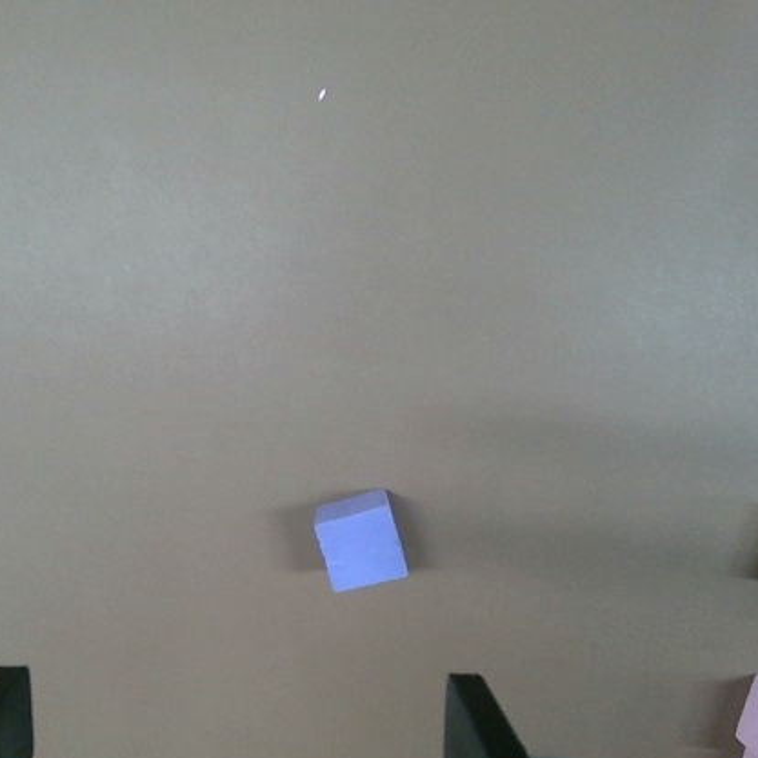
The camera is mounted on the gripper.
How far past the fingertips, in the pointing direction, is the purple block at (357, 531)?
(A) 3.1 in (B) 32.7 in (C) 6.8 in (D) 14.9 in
D
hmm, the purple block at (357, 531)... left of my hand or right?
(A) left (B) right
B
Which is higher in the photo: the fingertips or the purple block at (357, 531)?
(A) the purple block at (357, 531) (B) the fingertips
A
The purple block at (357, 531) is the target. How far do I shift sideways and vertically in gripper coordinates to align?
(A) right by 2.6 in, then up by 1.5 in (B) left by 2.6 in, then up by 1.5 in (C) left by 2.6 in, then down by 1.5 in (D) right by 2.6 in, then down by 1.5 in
D
